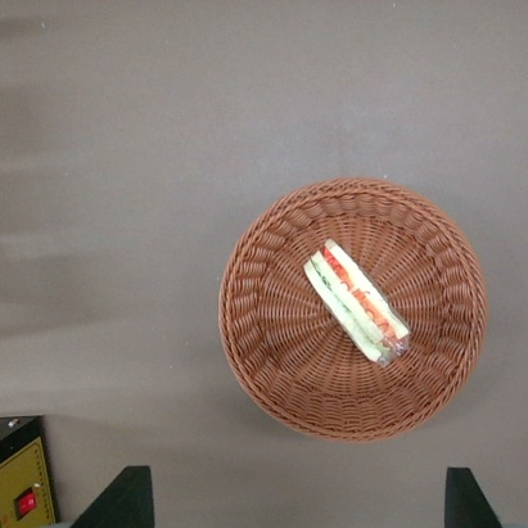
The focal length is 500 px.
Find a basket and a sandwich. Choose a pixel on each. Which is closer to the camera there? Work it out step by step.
Basket: at (272, 373), depth: about 58.7 cm
Sandwich: at (355, 301), depth: about 49.8 cm
Comparison: 49.8 < 58.7
Answer: sandwich
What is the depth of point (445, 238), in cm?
53.2
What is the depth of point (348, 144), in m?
0.56
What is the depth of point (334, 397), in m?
0.60
